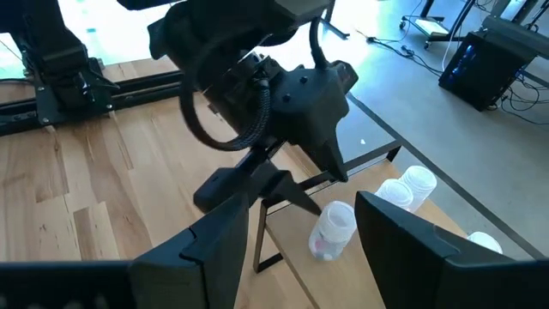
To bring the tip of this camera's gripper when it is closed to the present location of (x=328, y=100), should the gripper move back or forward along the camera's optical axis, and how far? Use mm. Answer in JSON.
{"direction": "forward", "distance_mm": 107}

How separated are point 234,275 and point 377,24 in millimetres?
3805

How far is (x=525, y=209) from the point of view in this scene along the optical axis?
5.571 feet

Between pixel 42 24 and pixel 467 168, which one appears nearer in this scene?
pixel 42 24

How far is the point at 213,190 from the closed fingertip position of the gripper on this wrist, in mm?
130

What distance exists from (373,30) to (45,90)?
10.850 ft

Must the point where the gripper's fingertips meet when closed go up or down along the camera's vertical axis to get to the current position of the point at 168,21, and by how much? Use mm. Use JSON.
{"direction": "up", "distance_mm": 118}

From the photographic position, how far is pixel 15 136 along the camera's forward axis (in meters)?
0.504

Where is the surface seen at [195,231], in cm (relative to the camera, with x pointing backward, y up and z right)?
(-7.1, -2.0, -2.2)

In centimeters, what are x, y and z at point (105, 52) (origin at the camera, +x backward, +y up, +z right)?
(-72.4, 26.7, -46.0)

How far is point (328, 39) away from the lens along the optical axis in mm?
2931

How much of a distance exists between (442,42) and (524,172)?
1881 mm

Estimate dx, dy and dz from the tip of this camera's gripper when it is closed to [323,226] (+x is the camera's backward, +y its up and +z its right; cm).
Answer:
(-13.7, -4.5, 2.8)

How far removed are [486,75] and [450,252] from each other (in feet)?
9.392

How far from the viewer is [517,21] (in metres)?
2.747

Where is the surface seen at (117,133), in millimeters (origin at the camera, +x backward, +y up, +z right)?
(-544, 41, -321)

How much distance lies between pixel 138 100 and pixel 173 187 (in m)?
0.247

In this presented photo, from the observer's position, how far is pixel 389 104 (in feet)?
7.453

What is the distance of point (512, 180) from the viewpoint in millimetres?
1860

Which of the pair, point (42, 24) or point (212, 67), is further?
point (42, 24)

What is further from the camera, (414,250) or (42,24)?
(42,24)

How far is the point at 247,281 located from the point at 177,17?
338 millimetres

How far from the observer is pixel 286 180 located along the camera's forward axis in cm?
25.1

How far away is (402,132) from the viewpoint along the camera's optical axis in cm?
205.2

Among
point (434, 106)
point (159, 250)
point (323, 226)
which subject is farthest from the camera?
point (434, 106)

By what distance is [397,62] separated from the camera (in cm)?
279.0

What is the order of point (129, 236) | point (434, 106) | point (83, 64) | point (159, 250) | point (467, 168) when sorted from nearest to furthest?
point (159, 250) < point (129, 236) < point (83, 64) < point (467, 168) < point (434, 106)
